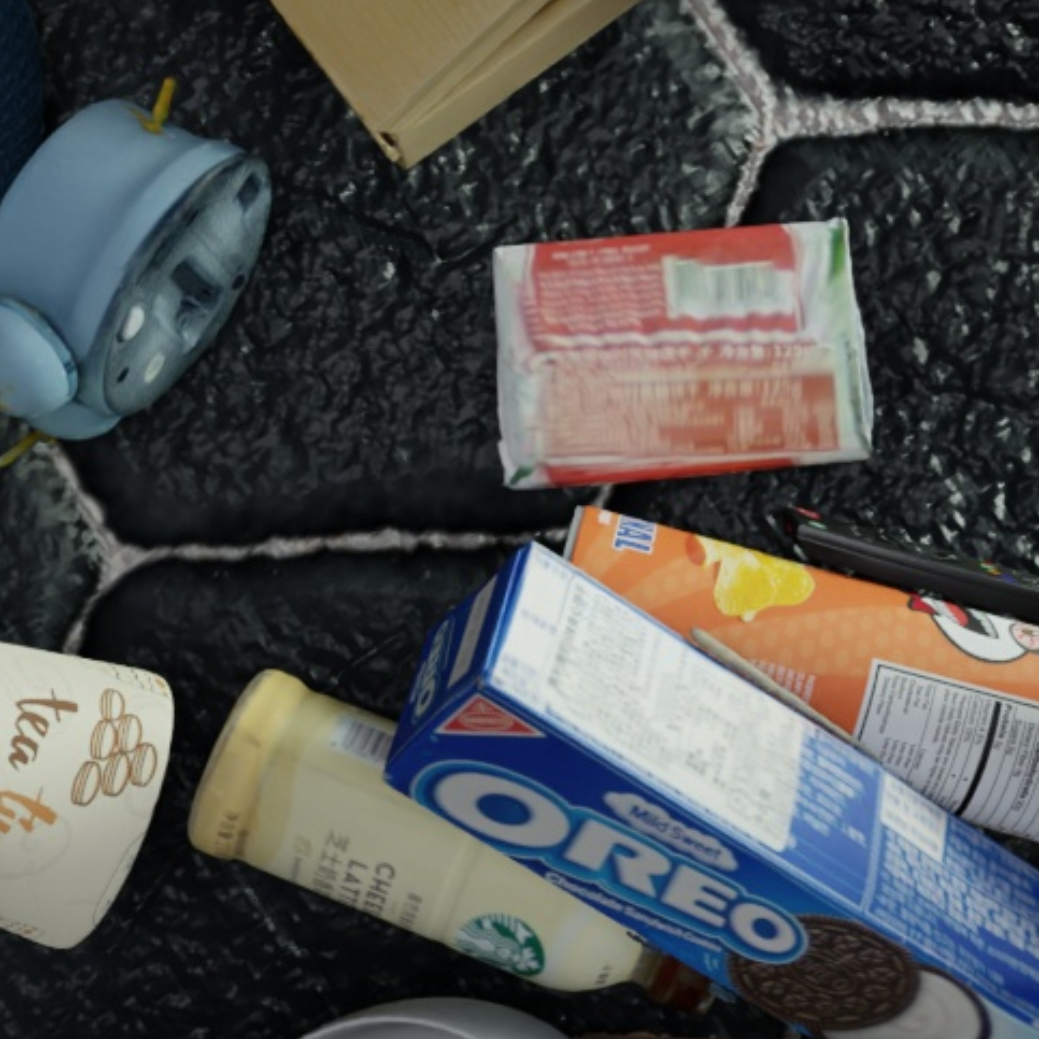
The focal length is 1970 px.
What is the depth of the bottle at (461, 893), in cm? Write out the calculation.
Opposite edges: (196, 786), (709, 990)
Real span ≈ 16.5 cm
Span in pixels = sqrt((709 - 196)^2 + (990 - 786)^2) = 552 px
Distance = focal length * real span / span in pixels = 1970 * 16.5 / 552 = 58.9 cm
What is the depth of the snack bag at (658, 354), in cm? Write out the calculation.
Opposite edges: (497, 371), (865, 339)
Real span ≈ 11.6 cm
Span in pixels = sqrt((865 - 497)^2 + (371 - 339)^2) = 369 px
Distance = focal length * real span / span in pixels = 1970 * 11.6 / 369 = 61.9 cm
